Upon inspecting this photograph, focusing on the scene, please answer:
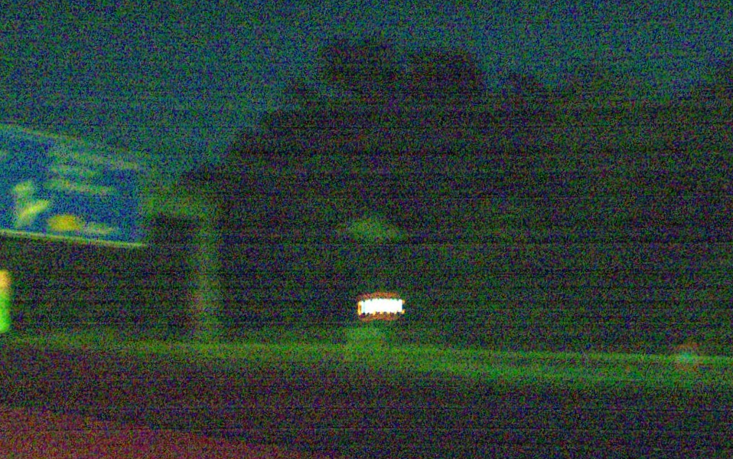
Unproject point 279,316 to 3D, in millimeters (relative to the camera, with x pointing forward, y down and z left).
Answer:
(36252, 4058, 4138)

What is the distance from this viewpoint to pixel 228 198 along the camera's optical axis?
4985 centimetres

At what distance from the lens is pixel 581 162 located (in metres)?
30.0

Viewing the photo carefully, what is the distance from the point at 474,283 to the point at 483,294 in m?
0.58

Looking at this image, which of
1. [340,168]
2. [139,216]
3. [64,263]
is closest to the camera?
[139,216]

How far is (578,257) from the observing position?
2861cm

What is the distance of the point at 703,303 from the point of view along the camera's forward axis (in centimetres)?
2429

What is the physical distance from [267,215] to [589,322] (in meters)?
24.7

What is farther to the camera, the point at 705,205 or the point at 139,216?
the point at 139,216

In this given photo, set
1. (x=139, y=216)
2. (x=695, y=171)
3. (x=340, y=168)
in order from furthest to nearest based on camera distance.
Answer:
1. (x=340, y=168)
2. (x=139, y=216)
3. (x=695, y=171)

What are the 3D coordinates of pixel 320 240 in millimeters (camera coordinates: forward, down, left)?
(36868, 547, 2204)

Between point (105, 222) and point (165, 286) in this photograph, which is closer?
point (105, 222)

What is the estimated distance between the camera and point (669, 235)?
105ft

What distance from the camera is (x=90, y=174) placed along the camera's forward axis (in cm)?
3474

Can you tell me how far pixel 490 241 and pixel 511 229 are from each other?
3.03ft

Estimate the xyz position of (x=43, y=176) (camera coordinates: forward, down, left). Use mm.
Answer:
(33117, -2130, 13805)

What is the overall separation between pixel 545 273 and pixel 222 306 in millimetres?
20003

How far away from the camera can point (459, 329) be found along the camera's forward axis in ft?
99.2

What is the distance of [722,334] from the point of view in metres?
23.3

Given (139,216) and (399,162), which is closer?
(139,216)

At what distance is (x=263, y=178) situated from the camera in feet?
174

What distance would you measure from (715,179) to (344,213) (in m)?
16.1

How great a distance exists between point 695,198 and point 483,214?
8.53 metres
